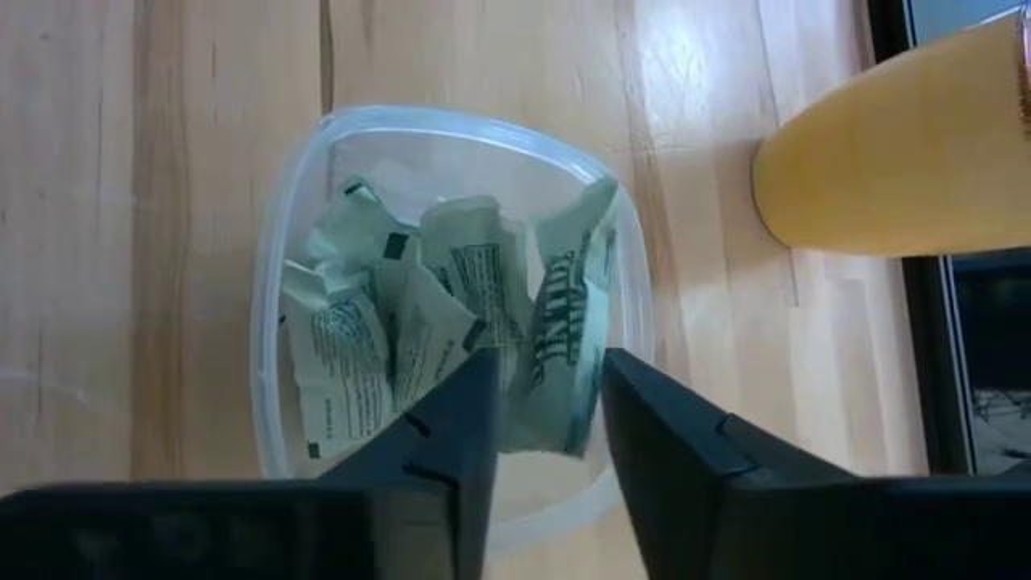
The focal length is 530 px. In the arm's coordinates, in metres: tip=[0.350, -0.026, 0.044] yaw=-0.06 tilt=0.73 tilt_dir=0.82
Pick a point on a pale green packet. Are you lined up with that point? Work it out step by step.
Pale green packet: pixel (553, 393)
Where the gripper would land if lowered vertically: (564, 376)
Offset right in the image ~ -0.003 m
Offset up in the image ~ -0.004 m
Image right, in the arm's axes = (cos(yaw), sin(yaw)) = (cos(-0.06), sin(-0.06)) = (0.998, -0.060)
Image up, in the arm's axes = (-sin(yaw), cos(yaw)) = (0.060, 0.998)
Move = offset right * image right + offset up * image up = -0.003 * (0.998, -0.060) + (-0.004) * (0.060, 0.998) = (-0.003, -0.004) m
Target = tip + move = (0.350, -0.026) + (-0.003, -0.004) = (0.347, -0.030) m
Length of the move = sqrt((-0.003)**2 + (-0.004)**2) = 0.005 m
Lined up (within 0.02 m)? 0.005 < 0.02, so yes
